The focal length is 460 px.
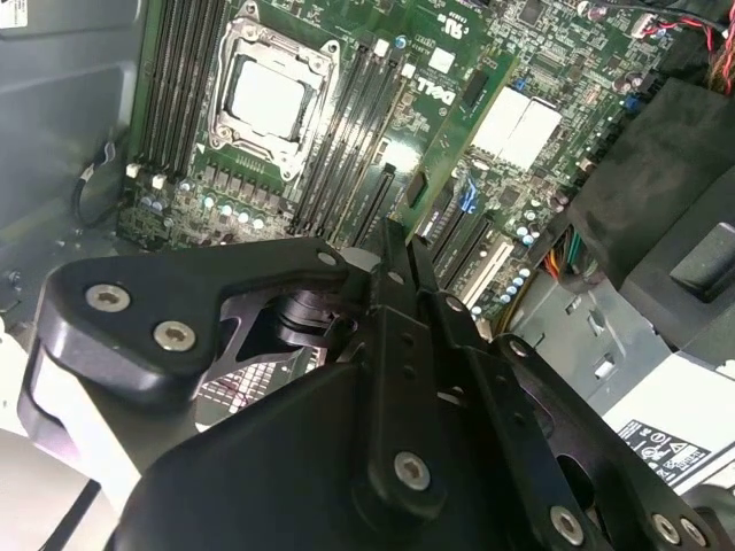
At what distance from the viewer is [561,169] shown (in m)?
0.32

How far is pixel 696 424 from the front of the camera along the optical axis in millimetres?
230

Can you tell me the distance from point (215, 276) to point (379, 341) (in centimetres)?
3.5

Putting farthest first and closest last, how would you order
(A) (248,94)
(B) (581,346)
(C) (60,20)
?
(A) (248,94) → (B) (581,346) → (C) (60,20)

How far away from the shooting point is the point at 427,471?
0.07 m

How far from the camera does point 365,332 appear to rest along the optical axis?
101 millimetres

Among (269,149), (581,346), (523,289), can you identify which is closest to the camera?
(581,346)

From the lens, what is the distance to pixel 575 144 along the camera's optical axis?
307mm

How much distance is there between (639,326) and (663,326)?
0.085 ft

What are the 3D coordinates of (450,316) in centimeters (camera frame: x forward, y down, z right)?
(12.3, 1.2, 2.3)

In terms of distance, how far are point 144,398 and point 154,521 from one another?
0.02 meters

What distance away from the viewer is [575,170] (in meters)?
0.32

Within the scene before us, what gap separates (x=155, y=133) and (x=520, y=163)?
0.26 m

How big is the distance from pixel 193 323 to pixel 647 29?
30.8 cm

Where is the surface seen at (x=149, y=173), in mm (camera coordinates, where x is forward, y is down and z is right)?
(336, -73, -160)

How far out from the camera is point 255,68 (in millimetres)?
296

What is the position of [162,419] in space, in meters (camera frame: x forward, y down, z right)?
(0.071, 0.023, -0.032)

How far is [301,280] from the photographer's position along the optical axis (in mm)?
107

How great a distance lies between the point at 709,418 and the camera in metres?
0.23

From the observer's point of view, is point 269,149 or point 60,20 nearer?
point 60,20

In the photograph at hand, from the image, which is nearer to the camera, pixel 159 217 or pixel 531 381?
pixel 531 381

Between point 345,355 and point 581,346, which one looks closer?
point 345,355

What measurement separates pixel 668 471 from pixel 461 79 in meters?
0.26
